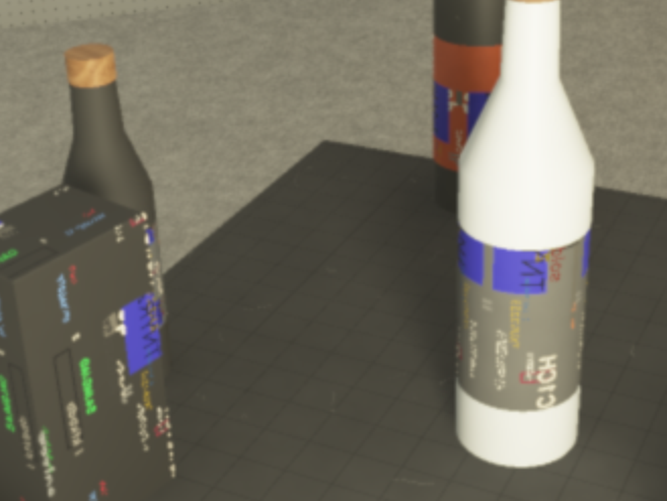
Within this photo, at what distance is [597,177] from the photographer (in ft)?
8.768

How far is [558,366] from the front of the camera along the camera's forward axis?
75.0 centimetres

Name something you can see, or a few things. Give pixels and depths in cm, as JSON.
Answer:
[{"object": "box", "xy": [57, 364], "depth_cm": 67.2}, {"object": "bottle", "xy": [469, 17], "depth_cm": 98.7}]

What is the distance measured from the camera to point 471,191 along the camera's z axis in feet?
2.331

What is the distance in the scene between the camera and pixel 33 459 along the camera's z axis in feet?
2.263

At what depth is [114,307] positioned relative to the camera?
694mm

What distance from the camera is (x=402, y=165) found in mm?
1162

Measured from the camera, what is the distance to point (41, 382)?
0.666m

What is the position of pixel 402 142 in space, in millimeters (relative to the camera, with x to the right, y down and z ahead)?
(155, -242, 2861)

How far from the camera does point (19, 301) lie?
0.638 meters

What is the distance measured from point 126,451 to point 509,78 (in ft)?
0.994

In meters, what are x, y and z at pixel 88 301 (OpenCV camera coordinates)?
(-0.130, 0.027, 0.677)
